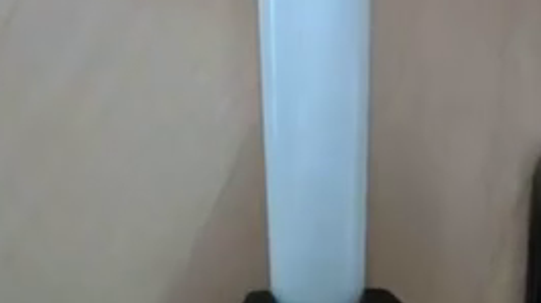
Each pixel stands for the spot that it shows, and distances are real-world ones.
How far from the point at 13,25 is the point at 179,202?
0.044 metres

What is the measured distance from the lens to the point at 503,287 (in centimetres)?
11.5

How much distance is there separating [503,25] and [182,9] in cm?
5.7

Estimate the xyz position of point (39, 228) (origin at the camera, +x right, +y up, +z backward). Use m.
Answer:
(-0.041, -0.014, -0.116)

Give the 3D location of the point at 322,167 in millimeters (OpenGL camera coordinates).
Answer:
(8, -3, -98)

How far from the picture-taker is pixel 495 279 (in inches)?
4.53

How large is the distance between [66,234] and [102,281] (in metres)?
0.011

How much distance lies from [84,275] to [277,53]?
0.052 metres

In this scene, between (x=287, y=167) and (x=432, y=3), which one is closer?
(x=287, y=167)

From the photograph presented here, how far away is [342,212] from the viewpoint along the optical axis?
0.098 meters

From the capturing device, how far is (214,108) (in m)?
0.118

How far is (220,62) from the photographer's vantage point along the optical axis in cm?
11.8

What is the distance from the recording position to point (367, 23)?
0.101 metres

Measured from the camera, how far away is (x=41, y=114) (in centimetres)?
11.8

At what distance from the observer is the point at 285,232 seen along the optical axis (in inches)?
3.92

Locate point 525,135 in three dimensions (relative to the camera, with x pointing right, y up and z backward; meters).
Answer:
(0.045, 0.003, -0.117)

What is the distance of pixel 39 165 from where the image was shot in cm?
11.7

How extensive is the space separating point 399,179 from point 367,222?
0.010 meters
